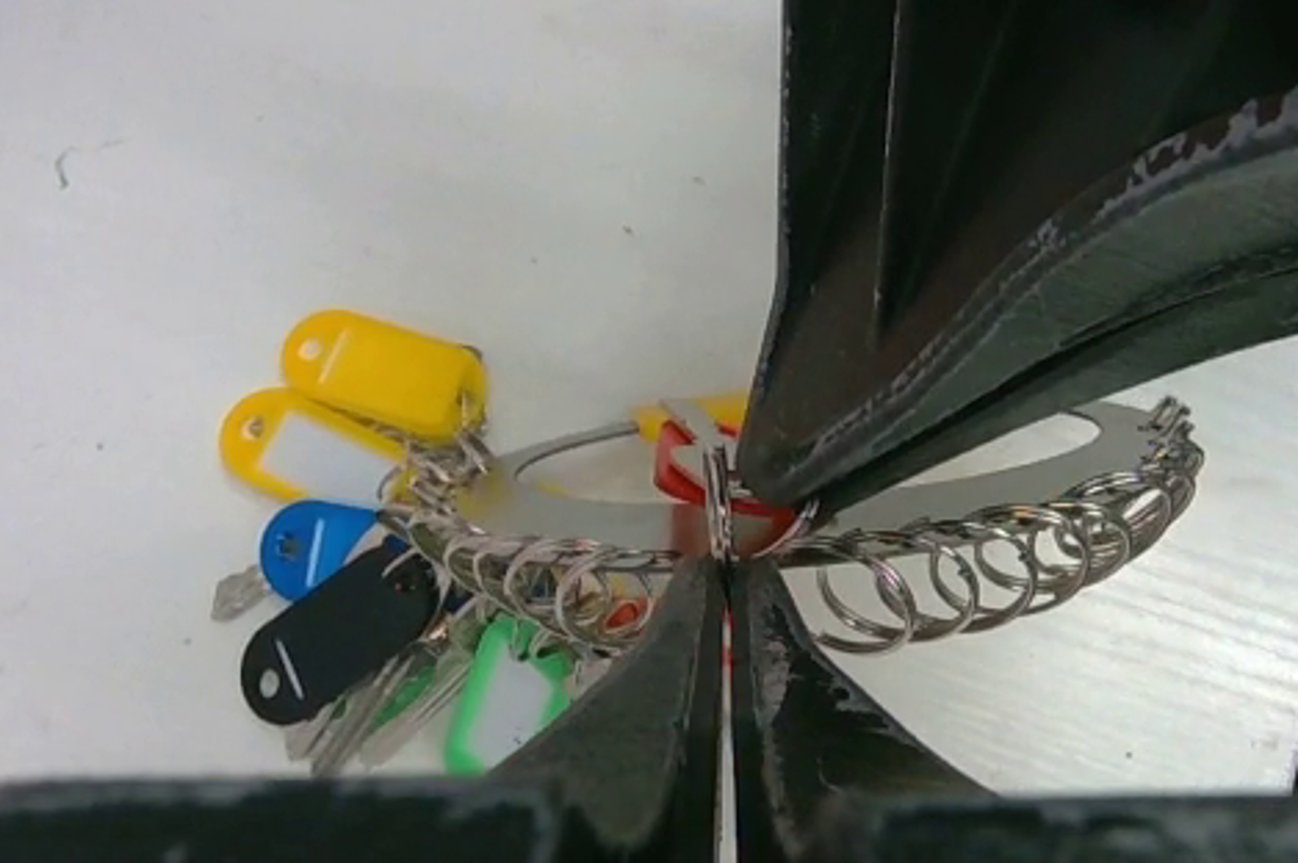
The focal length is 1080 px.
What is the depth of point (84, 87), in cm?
25.9
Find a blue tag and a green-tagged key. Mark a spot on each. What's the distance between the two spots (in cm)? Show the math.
Blue tag: at (314, 537), depth ≈ 22.1 cm
Green-tagged key: at (516, 692), depth ≈ 22.0 cm
Gap across the image ≈ 5.2 cm
Depth gap = 22.1 − 22.0 = 0.1 cm
Total distance = √(gap across the image² + depth gap²) = √(5.2² + 0.1²) = 5.2 cm
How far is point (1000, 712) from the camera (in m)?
0.22
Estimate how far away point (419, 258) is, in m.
0.25
